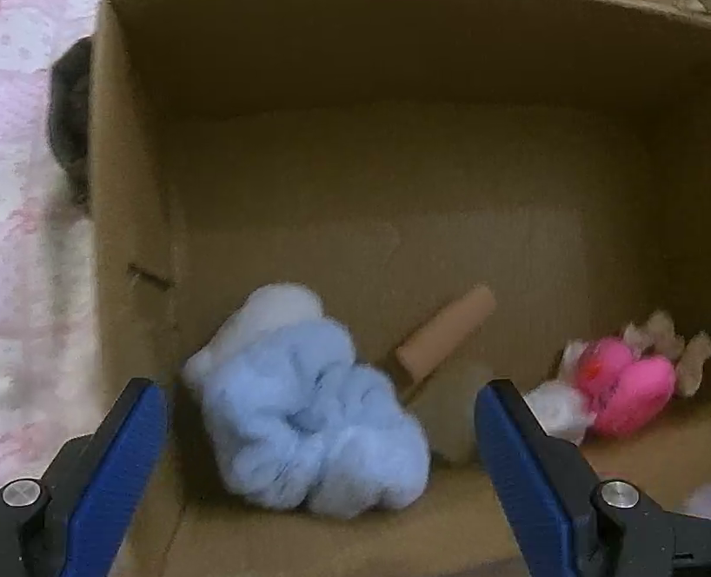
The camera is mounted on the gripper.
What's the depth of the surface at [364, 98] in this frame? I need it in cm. around 23.7 cm
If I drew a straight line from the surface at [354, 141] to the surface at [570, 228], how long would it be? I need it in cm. around 11.9 cm
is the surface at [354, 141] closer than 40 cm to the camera yes
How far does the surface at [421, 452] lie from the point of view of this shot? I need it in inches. around 7.4 in
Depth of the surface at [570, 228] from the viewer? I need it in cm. around 26.0 cm
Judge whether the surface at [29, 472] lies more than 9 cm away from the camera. yes
